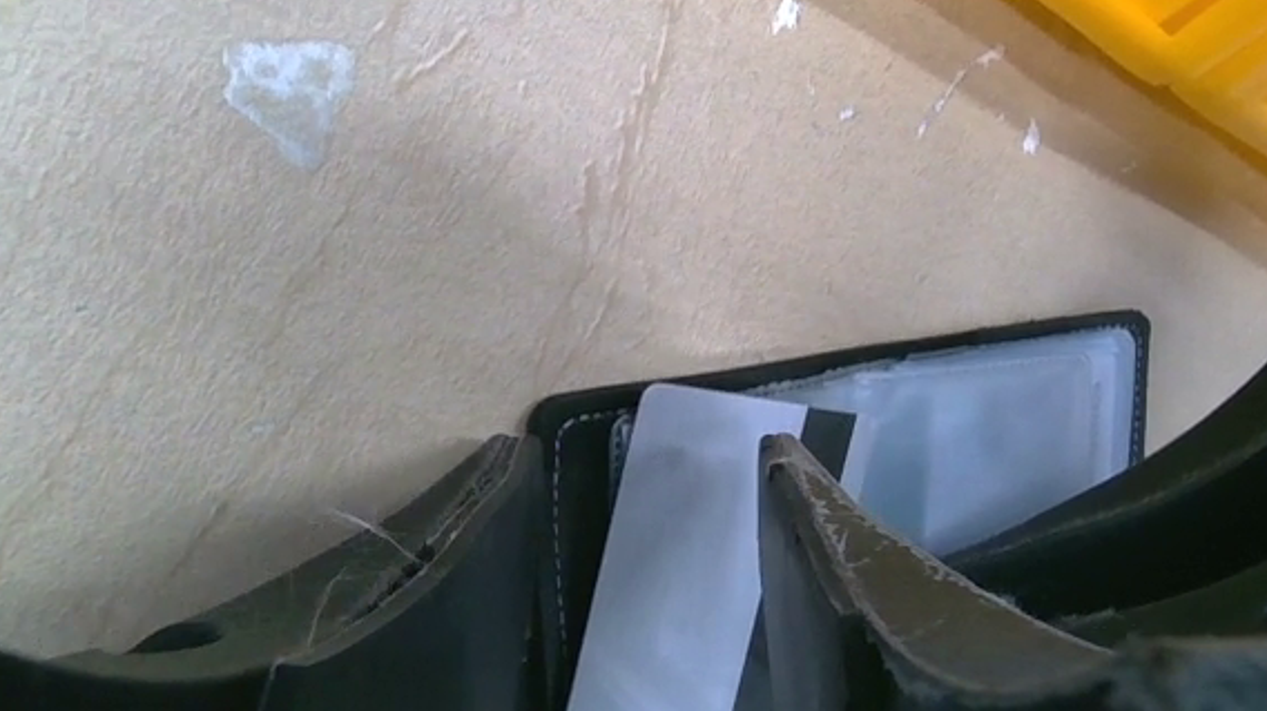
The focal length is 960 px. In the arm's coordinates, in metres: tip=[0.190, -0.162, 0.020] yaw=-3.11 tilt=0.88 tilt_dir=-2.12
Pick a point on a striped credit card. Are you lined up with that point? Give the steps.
Striped credit card: pixel (683, 611)
Spot straight below the gripper: (602, 438)
Gap right in the picture: about 0.014 m
Gap up in the picture: about -0.033 m
Picture right, in the arm's axes = (cos(yaw), sin(yaw)) = (cos(-3.11), sin(-3.11)) = (-1.000, -0.032)
Picture up, in the arm's axes = (-sin(yaw), cos(yaw)) = (0.032, -1.000)
Move = gap right * picture right + gap up * picture up = 0.014 * (-1.000, -0.032) + (-0.033) * (0.032, -1.000) = (-0.015, 0.033) m
Goal = tip + move = (0.190, -0.162) + (-0.015, 0.033) = (0.175, -0.129) m
Distance to move = sqrt((-0.015)^2 + 0.033^2) = 0.036 m
Lined up (within 0.02 m)? 0.036 >= 0.02, so no
